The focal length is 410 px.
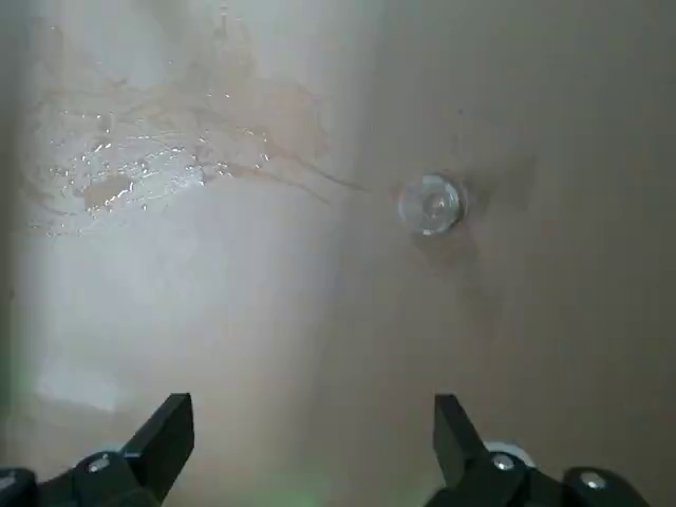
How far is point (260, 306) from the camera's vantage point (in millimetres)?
660

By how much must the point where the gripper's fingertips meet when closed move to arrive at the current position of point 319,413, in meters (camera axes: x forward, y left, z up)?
(0.514, 0.024, -0.205)

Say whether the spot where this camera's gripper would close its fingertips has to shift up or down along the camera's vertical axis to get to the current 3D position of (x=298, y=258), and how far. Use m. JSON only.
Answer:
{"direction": "up", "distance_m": 0.050}

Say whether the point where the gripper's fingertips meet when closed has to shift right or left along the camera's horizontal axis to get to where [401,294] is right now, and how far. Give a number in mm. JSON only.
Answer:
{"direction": "right", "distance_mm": 103}

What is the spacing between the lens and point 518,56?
553 mm

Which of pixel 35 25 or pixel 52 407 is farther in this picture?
pixel 52 407

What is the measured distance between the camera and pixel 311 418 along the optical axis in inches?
26.50

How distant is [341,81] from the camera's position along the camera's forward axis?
1.950 ft

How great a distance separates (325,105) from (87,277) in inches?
19.73

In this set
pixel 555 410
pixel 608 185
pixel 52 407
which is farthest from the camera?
pixel 52 407

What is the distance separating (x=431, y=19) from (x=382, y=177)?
0.744 ft

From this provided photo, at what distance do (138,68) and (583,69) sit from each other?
2.138ft

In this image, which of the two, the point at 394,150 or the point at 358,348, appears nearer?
the point at 394,150

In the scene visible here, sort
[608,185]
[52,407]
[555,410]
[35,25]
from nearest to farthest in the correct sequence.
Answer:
[608,185], [555,410], [35,25], [52,407]

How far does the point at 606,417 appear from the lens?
0.600 m

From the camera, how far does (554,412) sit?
0.611 m

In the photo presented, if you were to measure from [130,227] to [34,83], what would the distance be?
283 millimetres

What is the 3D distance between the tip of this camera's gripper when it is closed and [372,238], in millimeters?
473

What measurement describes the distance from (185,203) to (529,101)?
1.753 feet

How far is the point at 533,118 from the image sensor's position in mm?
561

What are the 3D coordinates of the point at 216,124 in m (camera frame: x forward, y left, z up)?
(0.632, 0.191, 0.203)

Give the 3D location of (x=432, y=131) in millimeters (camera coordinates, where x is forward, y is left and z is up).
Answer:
(584, -133, 177)

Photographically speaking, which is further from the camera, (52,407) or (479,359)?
(52,407)

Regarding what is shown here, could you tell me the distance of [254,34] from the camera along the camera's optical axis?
605 mm

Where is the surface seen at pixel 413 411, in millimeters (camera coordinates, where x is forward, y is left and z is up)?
(644, -117, -247)

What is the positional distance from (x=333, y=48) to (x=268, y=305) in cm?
40.1

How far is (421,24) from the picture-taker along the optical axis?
22.33 inches
